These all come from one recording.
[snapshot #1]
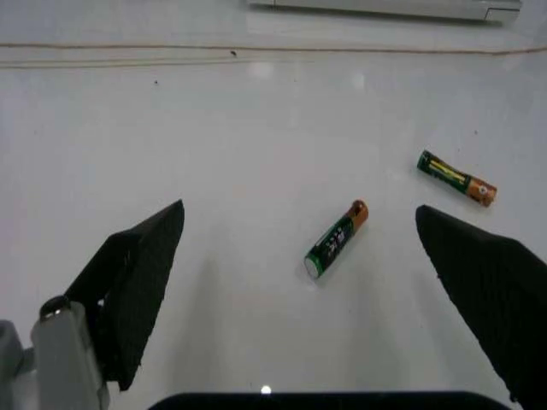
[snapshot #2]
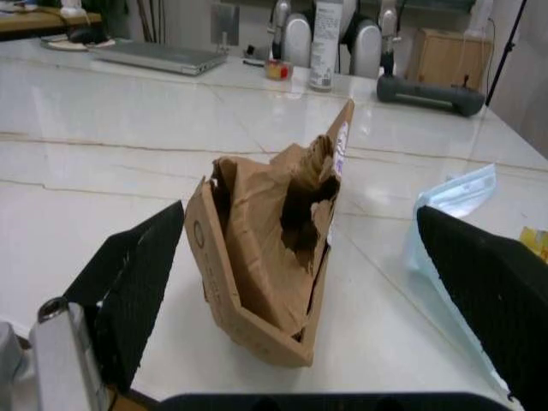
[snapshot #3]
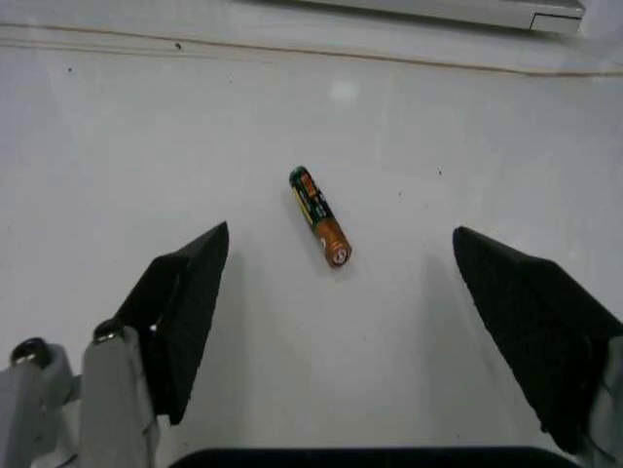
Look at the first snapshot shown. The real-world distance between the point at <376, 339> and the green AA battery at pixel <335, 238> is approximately 3.8cm.
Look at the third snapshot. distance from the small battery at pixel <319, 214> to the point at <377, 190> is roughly 3.8cm
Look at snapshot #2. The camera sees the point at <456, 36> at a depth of 169.3cm.
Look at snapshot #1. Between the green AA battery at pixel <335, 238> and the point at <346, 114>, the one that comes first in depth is the green AA battery at pixel <335, 238>.
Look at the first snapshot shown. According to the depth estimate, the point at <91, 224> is 15.3cm from the camera.
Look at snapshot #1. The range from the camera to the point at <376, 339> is 12.1cm.
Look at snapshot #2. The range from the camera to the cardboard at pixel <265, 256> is 16.0cm.
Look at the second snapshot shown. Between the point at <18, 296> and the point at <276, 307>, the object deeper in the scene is the point at <18, 296>.
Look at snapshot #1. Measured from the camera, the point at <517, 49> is 28.2cm away.
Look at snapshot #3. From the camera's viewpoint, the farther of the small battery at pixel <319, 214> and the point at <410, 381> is the small battery at pixel <319, 214>.
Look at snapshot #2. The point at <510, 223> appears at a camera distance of 31.1cm.
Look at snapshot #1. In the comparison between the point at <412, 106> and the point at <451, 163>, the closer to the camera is the point at <451, 163>.
